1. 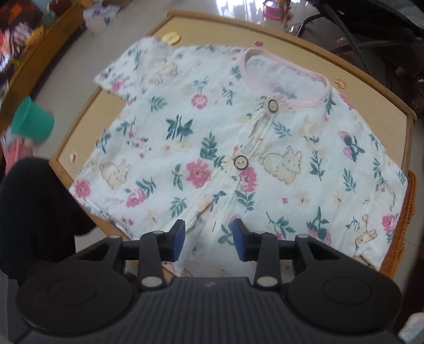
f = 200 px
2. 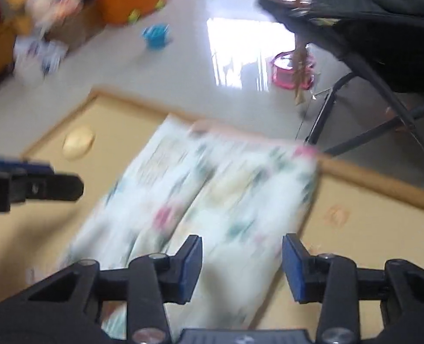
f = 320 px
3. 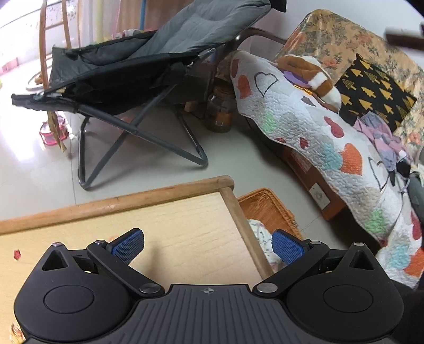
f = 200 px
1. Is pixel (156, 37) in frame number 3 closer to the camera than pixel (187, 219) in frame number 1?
no
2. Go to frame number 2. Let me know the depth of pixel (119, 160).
32.2 centimeters
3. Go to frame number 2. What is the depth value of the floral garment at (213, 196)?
23.4 centimeters
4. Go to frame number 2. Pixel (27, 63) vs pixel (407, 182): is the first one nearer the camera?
no
